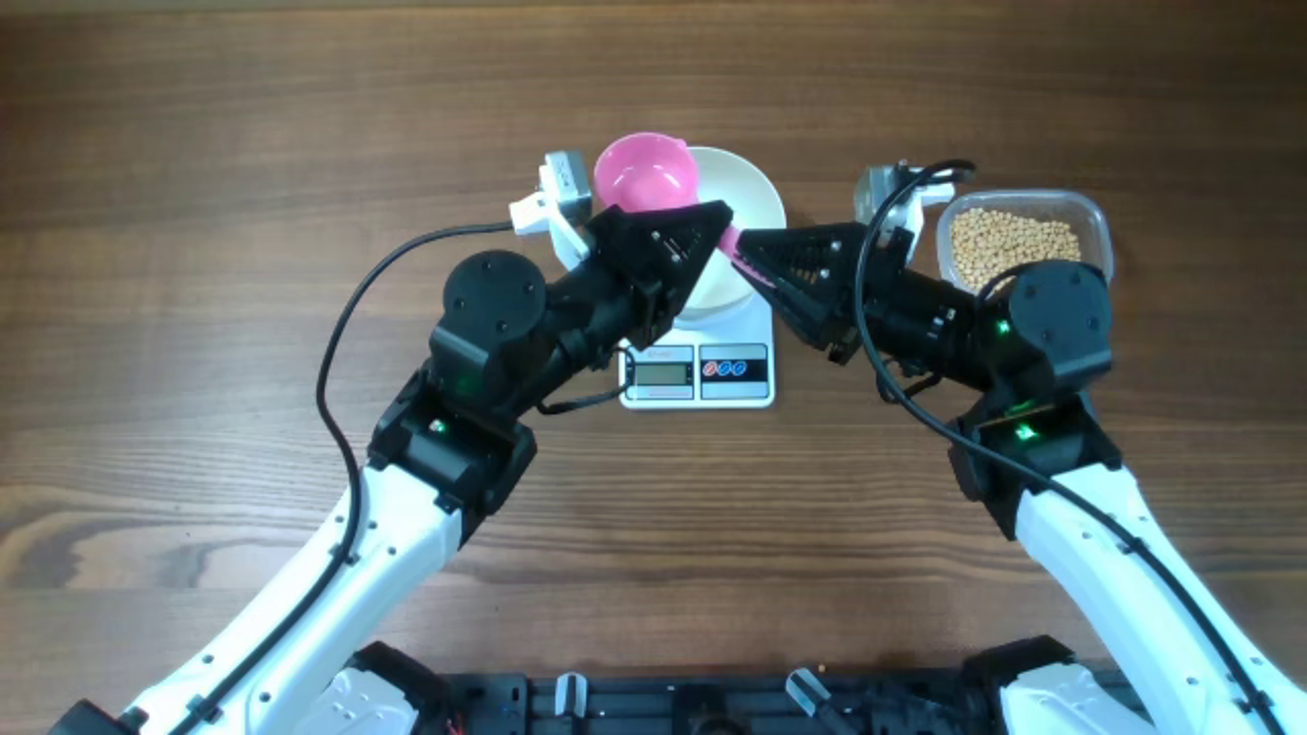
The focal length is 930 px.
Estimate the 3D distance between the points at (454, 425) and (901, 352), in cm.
28.7
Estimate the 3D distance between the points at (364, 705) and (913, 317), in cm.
44.8
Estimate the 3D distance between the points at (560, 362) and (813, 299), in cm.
16.3
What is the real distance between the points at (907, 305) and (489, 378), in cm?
26.8
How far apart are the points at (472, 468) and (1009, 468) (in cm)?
31.7
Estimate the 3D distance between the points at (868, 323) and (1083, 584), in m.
0.192
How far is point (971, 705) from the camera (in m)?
0.697
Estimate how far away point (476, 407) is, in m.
0.552
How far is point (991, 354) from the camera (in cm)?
55.6
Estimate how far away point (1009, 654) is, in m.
0.706
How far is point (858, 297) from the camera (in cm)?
58.0
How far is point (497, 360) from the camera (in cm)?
49.9
